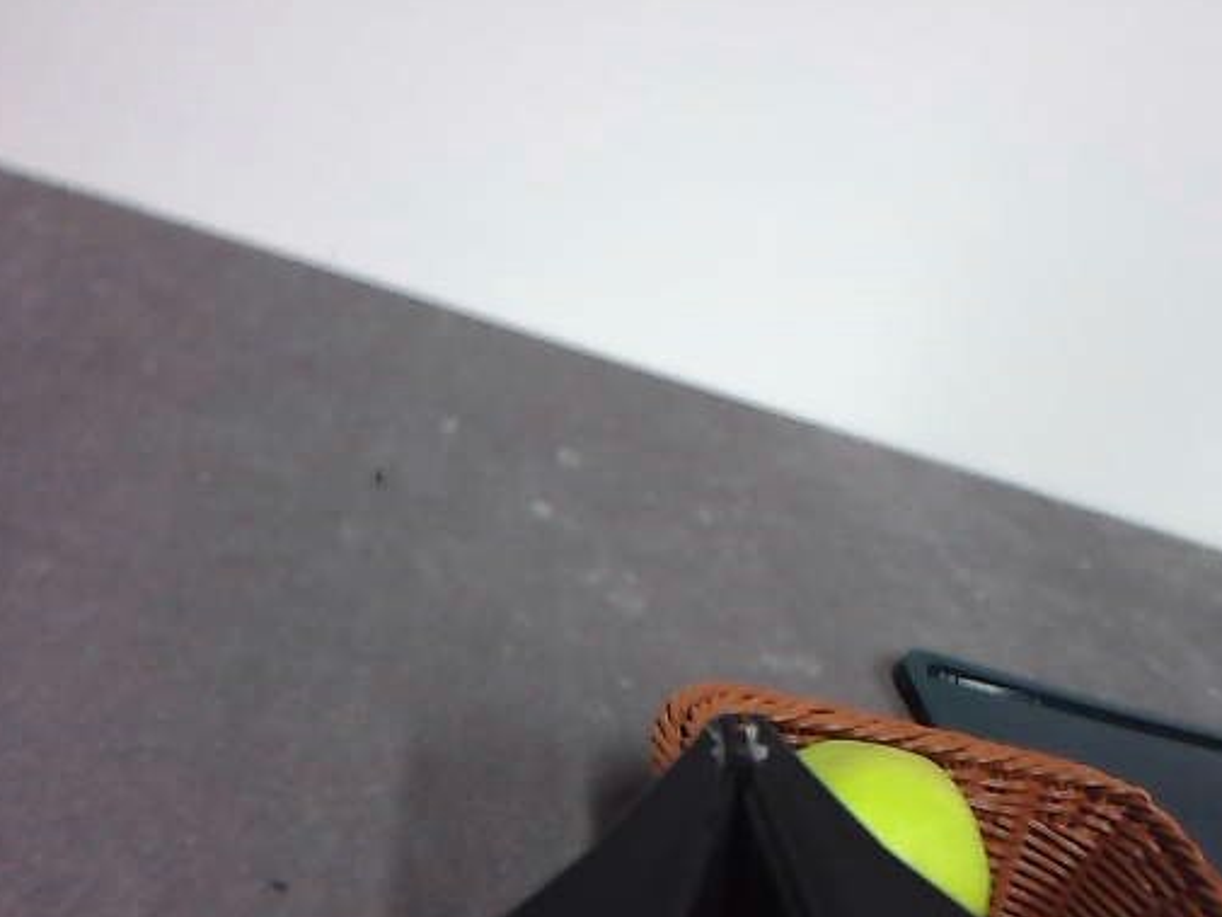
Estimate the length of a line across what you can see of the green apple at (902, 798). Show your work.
Physical size ≈ 5.6 cm
Edge pixels: (844, 740), (991, 887)
Size in pixels = √((991 - 844)² + (887 - 740)²) = 208 px
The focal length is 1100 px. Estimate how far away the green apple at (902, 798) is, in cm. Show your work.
Depth = focal length × physical size / size in pixels = 1100 × 5.6 / 208 = 29.6 cm
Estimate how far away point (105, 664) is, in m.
0.340
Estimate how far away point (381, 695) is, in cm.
37.7
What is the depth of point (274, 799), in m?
0.320
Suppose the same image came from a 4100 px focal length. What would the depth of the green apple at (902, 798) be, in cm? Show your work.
Depth = focal length × physical size / size in pixels = 4100 × 5.6 / 208 = 110.4 cm
